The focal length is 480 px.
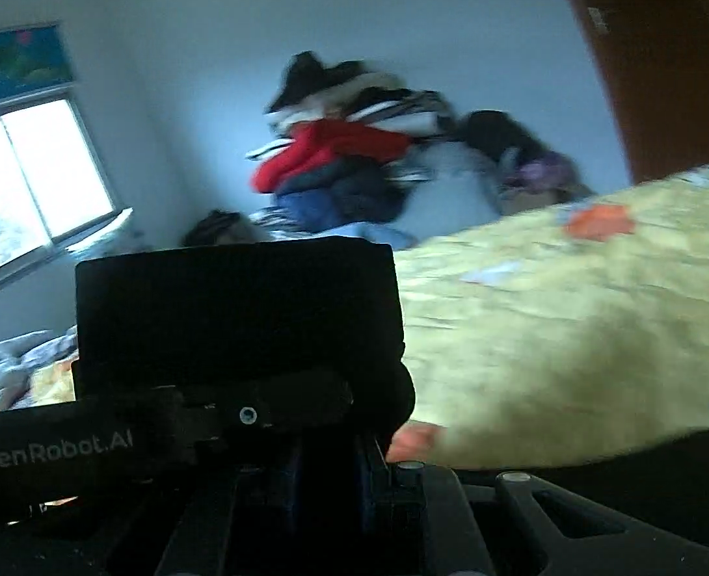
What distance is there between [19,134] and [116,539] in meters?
3.048

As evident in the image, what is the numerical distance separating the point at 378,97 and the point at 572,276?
75.62 inches

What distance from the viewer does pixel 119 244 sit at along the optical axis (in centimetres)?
238.7

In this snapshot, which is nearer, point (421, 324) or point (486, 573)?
point (486, 573)

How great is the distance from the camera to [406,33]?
7.378 ft

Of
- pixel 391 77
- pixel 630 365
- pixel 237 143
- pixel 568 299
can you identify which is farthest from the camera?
pixel 237 143

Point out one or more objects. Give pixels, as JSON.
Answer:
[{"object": "bright window", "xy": [13, 186]}]

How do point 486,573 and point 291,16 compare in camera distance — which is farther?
point 291,16

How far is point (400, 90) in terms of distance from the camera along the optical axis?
85.44 inches

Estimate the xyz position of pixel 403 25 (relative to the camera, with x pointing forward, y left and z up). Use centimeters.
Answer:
(223.5, -26.6, 135.2)

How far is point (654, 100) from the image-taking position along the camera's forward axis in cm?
187.6

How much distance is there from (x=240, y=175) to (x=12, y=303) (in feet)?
5.166

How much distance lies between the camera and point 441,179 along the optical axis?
1969mm

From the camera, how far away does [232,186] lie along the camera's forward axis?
301.4 cm

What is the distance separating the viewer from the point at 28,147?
2285 millimetres

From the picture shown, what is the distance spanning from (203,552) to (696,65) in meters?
2.594

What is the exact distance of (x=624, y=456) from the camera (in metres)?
0.215

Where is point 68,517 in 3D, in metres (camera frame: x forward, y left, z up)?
(0.064, 0.047, -0.037)
